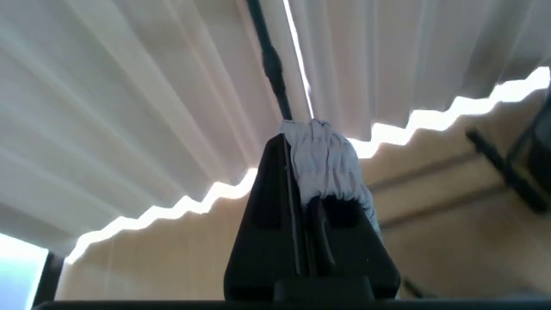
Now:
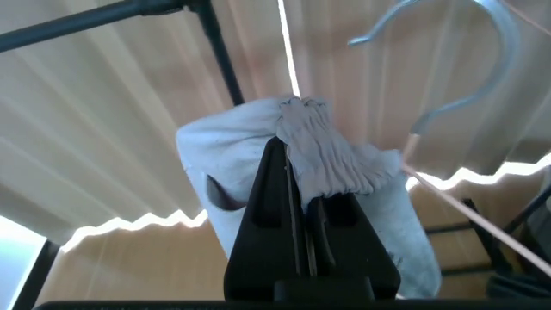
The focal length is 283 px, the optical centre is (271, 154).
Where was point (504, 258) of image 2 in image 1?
[517, 174]
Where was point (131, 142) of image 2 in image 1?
[126, 122]
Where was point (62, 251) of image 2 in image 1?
[67, 262]
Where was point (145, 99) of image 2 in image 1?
[136, 67]
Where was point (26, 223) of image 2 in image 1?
[24, 238]
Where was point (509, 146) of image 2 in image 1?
[499, 67]
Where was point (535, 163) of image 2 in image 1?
[525, 78]
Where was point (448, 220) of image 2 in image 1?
[455, 152]
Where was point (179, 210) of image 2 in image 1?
[185, 195]
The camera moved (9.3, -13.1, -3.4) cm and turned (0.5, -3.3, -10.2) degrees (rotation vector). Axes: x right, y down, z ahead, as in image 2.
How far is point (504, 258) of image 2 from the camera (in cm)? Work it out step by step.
Match in image 1: (517, 174)
Lens distortion: small
Without the rotation = (517, 174) rotated by (-0.5, 3.3, 10.2) degrees = (539, 225)
Disparity in x = 539 − 504 = 35 px
Pixels from centre = 539 − 271 = 268 px
Depth = (focal length × move right − pixels from centre × move ahead) ÷ disparity = (283 × 9.3 − 268 × (-3.4)) ÷ 35 = (2631.9 − (-911.2)) ÷ 35 = 3543.1 ÷ 35 = 101.2 cm
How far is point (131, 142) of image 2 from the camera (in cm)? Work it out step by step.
Match in image 1: (126, 122)
Lens distortion: small
Without the rotation = (126, 122) rotated by (-0.5, 3.3, 10.2) degrees = (154, 102)
Disparity in y = 102 − 142 = -40 px
Pixels from centre = 102 − 154 = -52 px
Depth = (focal length × move down − pixels from centre × move ahead) ÷ disparity = (283 × (-13.1) − (-52) × (-3.4)) ÷ (-40) = (-3707.3 − 176.8) ÷ (-40) = -3884.1 ÷ (-40) = 97.1 cm
